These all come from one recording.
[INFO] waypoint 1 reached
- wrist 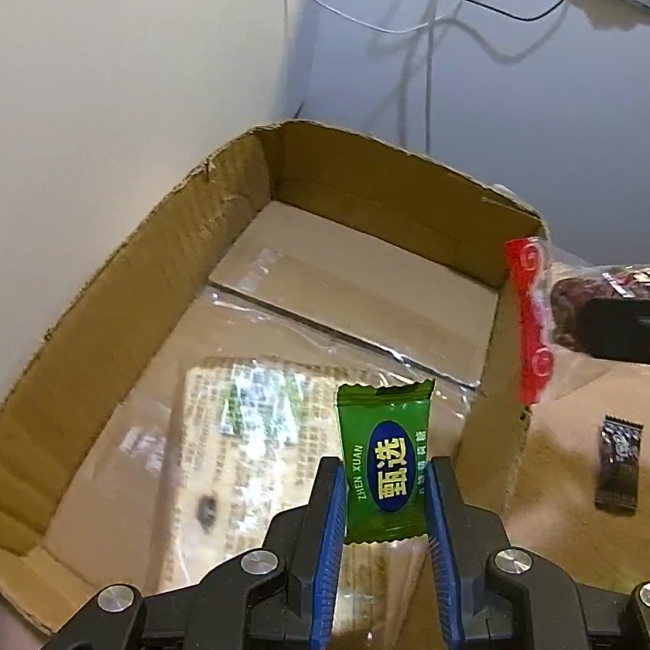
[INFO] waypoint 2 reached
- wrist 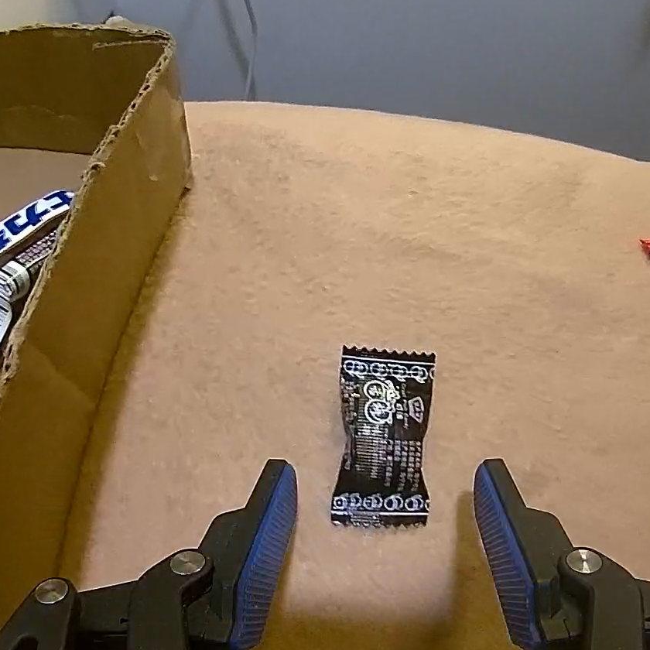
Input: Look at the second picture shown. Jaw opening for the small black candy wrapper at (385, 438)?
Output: Roughly 0.9 inches.
